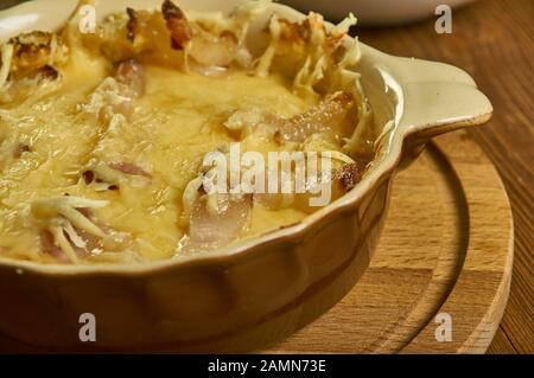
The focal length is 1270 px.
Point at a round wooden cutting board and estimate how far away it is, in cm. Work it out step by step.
Location: (428, 264)
Edge pixels: (367, 352), (493, 167)
Size in the image = sqrt((493 - 367)^2 + (352 - 167)^2) = 224 px
Physical size ≈ 11.6 cm
Distance = focal length * physical size / size in the image = 1270 * 11.6 / 224 = 65.8 cm
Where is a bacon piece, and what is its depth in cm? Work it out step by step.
Location: (129, 168)
Edge pixels: (109, 164), (151, 174)
Size in the image = sqrt((151 - 109)^2 + (174 - 164)^2) = 43 px
Physical size ≈ 2.2 cm
Distance = focal length * physical size / size in the image = 1270 * 2.2 / 43 = 65.0 cm
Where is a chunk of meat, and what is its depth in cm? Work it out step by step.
Location: (218, 219)
Edge pixels: (189, 232), (252, 203)
Size in the image = sqrt((252 - 189)^2 + (232 - 203)^2) = 69 px
Physical size ≈ 3.3 cm
Distance = focal length * physical size / size in the image = 1270 * 3.3 / 69 = 60.7 cm
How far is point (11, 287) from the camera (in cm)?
56.5
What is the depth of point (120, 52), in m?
0.732
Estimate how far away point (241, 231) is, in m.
0.612
